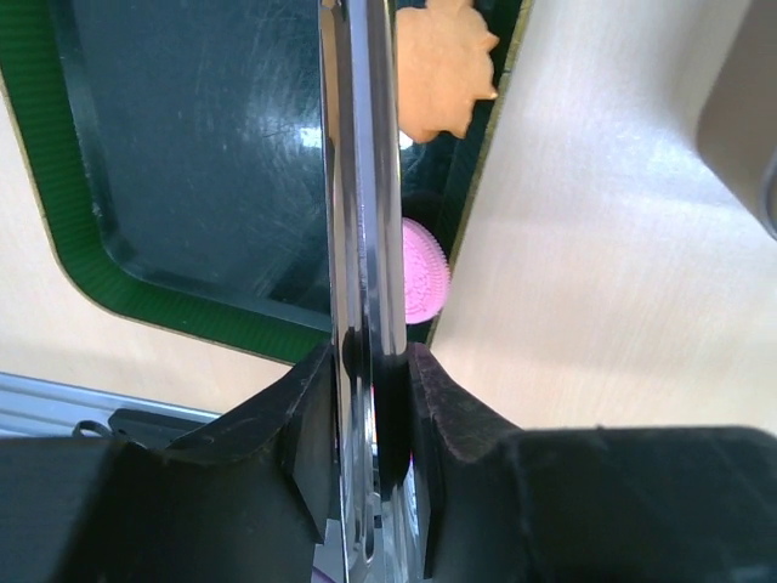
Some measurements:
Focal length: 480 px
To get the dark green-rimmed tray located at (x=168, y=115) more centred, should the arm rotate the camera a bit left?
yes
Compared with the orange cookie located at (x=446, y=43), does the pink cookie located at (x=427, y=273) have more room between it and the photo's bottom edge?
no
